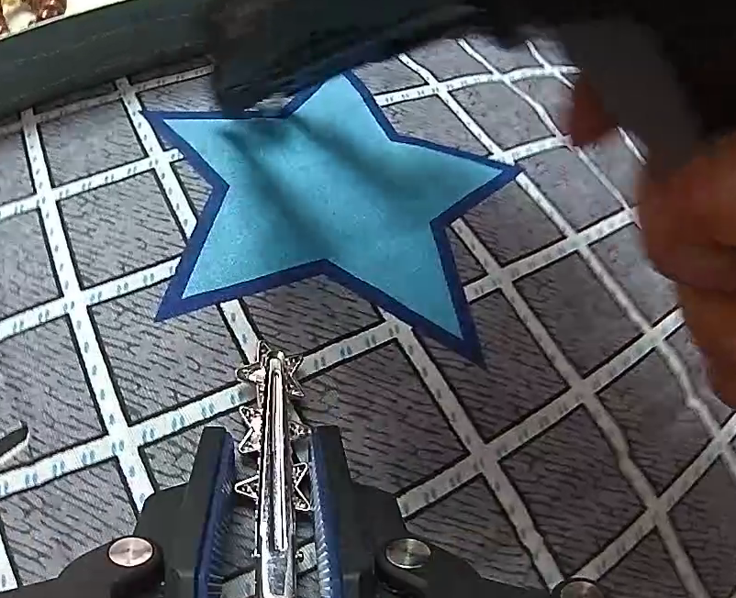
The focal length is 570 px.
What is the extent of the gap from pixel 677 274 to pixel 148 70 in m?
0.198

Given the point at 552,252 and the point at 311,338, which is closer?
the point at 311,338

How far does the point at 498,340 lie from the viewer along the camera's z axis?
16.0cm

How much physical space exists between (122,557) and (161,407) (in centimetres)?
6.1

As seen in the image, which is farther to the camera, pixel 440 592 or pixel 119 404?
pixel 119 404

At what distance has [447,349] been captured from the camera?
0.155 metres

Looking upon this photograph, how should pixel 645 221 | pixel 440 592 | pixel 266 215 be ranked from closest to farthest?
1. pixel 440 592
2. pixel 645 221
3. pixel 266 215

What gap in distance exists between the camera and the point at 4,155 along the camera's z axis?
163 millimetres

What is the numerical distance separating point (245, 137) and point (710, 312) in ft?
0.503

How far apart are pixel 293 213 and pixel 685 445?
143 mm

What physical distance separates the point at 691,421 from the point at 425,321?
9.5 centimetres

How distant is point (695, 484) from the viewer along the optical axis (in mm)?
146

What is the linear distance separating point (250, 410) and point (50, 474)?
0.051m

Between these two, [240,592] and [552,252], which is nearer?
[240,592]

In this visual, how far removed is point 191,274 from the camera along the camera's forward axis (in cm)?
15.2

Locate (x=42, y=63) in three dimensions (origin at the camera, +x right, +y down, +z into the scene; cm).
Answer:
(-11.3, -8.6, 16.5)

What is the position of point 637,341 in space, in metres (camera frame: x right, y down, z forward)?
(0.089, 0.014, 0.171)

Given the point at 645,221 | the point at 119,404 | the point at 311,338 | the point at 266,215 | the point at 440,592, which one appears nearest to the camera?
the point at 440,592

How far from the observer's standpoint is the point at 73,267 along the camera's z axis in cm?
14.5

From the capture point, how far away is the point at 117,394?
12.8cm

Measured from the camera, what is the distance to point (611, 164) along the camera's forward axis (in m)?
0.223

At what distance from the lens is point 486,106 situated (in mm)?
225

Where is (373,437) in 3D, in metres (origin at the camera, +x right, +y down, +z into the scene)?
(0.002, 0.034, 0.137)
